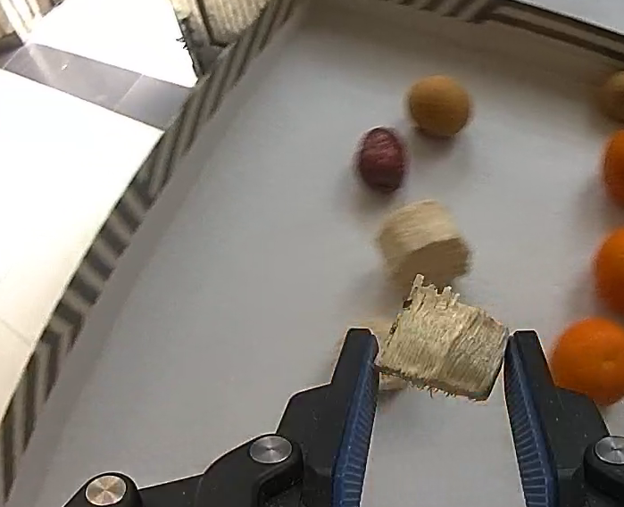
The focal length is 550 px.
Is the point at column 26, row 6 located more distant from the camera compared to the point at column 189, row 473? Yes
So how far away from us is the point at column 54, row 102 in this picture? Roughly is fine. 1432 millimetres
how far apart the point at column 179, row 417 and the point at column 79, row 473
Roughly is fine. 51 millimetres
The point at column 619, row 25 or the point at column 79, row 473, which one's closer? The point at column 79, row 473
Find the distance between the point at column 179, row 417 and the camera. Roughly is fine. 197 millimetres
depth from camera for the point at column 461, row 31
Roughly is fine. 246 millimetres
